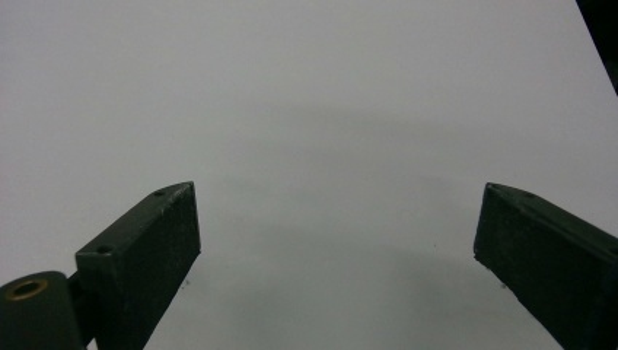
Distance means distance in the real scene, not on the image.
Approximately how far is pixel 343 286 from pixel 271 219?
0.125 feet

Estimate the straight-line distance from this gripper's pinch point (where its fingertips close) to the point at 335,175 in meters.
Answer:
0.03

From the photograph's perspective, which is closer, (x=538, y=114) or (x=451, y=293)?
(x=451, y=293)

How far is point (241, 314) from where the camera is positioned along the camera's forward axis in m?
0.11

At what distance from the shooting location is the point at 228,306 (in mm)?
111

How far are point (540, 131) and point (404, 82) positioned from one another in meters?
0.07

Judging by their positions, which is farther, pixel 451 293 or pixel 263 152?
pixel 263 152

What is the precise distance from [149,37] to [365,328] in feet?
0.67

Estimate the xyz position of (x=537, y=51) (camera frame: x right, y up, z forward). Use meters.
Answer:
(0.138, 0.074, 0.189)

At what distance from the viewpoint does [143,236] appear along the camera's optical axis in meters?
0.07

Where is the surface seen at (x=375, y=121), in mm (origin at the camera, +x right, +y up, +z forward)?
(33, 26, 158)

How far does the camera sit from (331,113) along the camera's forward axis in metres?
0.16

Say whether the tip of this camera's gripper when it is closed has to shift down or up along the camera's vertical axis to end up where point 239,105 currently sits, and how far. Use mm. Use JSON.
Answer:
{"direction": "up", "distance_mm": 42}

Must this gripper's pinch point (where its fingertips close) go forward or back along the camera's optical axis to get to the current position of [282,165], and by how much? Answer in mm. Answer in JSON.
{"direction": "forward", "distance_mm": 31}

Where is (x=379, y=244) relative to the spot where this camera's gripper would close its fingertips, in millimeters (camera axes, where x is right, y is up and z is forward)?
(19, -21, 11)

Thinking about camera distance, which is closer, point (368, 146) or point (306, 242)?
point (306, 242)

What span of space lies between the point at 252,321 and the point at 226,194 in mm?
52

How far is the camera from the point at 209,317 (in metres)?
0.11

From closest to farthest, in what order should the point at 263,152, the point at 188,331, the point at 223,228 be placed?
the point at 188,331 → the point at 223,228 → the point at 263,152

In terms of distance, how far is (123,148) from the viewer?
0.15m

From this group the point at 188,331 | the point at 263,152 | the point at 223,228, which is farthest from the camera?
the point at 263,152

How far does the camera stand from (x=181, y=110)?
162mm

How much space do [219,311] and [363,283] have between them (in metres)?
0.05

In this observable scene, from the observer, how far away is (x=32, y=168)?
142 mm

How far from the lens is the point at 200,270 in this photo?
0.12m

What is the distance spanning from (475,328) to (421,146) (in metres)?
0.08

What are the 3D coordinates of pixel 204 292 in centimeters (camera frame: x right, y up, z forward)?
(-3.7, -4.2, 11.3)
